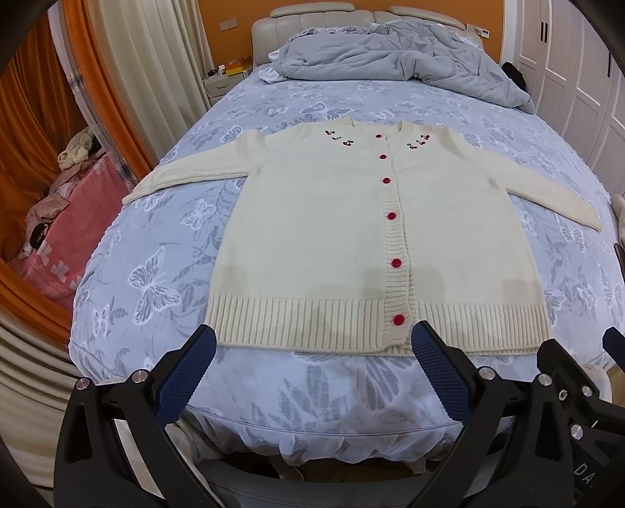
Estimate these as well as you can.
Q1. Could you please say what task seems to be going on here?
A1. It looks as though a knitted garment laid out flat is about to be handled, perhaps folded, by the gripper.

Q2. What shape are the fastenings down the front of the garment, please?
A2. The fastenings are round.

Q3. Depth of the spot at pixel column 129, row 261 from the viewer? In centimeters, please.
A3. 35.8

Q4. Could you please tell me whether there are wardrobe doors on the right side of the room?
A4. Yes, there are pale wardrobe doors on the right.

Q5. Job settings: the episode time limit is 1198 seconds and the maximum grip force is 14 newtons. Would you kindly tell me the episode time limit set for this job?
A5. The episode time limit is 1198 seconds.

